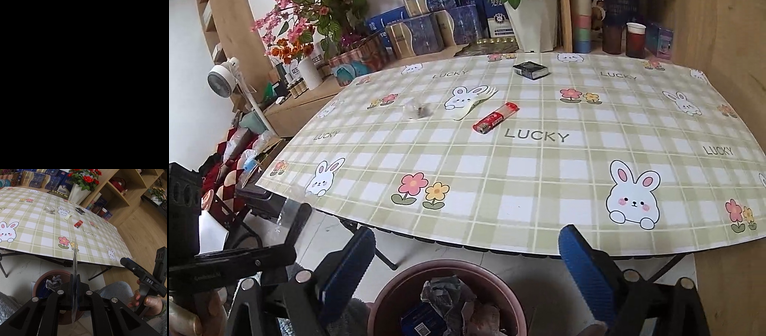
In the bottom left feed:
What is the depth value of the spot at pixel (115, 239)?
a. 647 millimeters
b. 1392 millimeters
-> a
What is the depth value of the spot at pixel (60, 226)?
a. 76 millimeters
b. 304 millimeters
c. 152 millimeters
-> b
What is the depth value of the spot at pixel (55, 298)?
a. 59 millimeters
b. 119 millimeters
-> a
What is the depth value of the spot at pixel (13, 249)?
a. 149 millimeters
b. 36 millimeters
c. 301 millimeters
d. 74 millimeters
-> a
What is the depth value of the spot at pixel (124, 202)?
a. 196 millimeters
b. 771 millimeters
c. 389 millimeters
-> b
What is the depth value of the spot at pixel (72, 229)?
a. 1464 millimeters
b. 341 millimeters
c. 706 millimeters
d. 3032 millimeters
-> b
